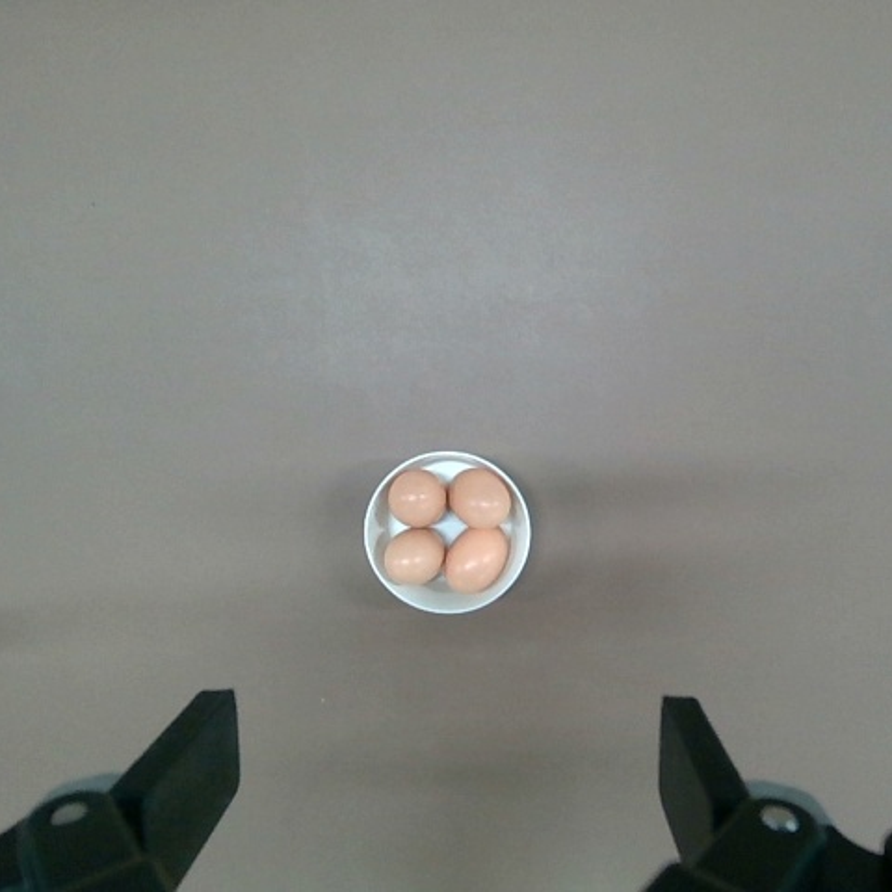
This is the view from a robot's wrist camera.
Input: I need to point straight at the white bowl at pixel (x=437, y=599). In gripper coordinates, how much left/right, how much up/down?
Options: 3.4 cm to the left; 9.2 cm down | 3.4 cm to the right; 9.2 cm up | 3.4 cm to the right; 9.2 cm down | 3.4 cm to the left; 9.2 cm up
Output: 3.4 cm to the left; 9.2 cm down
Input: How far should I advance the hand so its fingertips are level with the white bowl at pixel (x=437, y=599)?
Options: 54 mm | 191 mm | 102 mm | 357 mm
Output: 357 mm
